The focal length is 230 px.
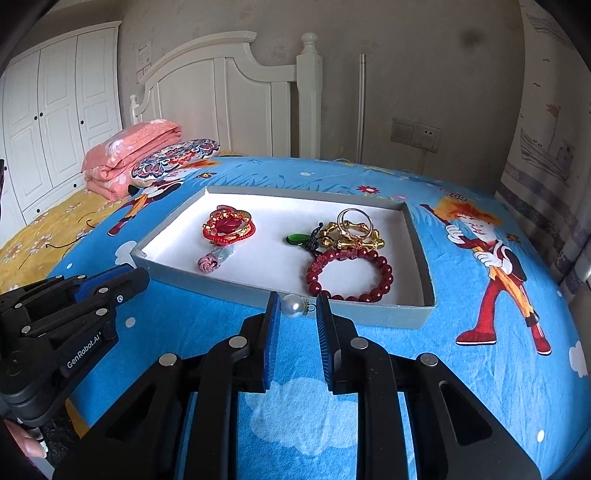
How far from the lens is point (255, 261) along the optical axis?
0.772 feet

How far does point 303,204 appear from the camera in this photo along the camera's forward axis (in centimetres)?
30.7

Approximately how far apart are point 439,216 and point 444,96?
1.806ft

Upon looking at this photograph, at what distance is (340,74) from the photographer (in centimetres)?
64.2

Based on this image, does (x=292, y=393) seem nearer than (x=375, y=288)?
Yes

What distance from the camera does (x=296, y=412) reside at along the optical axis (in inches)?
4.71

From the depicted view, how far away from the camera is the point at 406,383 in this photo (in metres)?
0.06

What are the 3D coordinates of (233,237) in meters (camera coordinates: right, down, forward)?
(-0.071, -0.007, 0.246)

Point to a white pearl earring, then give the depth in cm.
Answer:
[294,305], 12.2 cm

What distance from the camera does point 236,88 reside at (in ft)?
2.62

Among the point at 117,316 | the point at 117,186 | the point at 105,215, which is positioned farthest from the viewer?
the point at 117,186

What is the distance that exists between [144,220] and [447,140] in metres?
0.88

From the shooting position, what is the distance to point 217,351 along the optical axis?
6.8 centimetres

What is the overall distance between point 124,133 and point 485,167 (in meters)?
1.70

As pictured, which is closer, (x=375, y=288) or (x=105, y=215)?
(x=375, y=288)

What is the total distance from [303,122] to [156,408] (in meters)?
0.87

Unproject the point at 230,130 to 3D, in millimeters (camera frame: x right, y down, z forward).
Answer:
(-311, -533, 939)

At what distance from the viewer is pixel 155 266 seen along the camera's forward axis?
19.1 cm
